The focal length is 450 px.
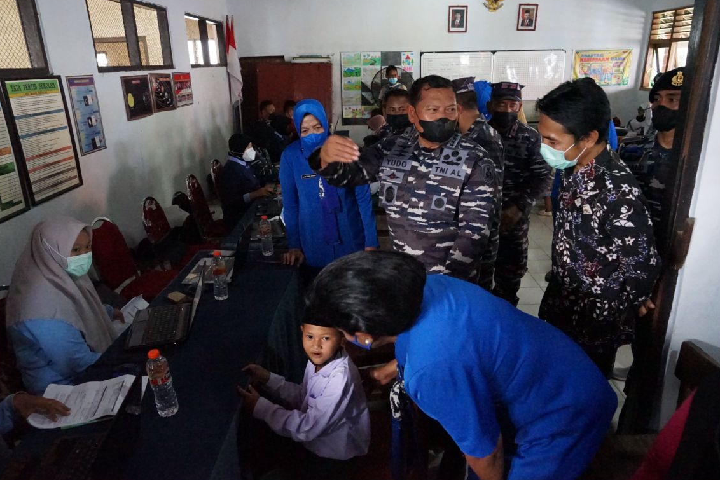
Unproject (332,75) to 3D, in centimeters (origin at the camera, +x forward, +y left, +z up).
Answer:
(708, 44, 261)

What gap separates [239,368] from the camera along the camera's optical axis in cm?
161

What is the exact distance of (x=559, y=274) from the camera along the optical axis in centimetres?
177

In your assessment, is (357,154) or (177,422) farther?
(357,154)

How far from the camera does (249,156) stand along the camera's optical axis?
3867 millimetres

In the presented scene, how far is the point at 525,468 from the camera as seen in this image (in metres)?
1.15

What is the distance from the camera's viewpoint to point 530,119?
7172 millimetres

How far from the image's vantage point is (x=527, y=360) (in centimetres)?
102

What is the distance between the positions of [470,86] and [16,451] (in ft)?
8.21

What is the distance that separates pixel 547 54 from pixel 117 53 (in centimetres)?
606

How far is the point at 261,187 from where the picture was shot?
4.13 m

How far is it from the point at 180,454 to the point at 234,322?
0.68 meters

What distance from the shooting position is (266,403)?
5.03 feet

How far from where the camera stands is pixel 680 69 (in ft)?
6.62

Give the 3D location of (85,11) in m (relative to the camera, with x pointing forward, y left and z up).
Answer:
(3.22, 1.96, 1.63)

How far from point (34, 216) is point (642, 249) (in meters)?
3.06

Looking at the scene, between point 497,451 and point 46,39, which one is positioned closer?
point 497,451

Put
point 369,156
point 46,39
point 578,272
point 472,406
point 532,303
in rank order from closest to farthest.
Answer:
1. point 472,406
2. point 578,272
3. point 369,156
4. point 46,39
5. point 532,303

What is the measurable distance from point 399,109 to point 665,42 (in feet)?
18.9

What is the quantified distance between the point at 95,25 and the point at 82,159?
1173 mm

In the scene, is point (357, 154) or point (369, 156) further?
point (369, 156)

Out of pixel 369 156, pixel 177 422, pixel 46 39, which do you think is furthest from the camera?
pixel 46 39

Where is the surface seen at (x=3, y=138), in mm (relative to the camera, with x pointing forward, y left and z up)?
(2381, 1870, 535)
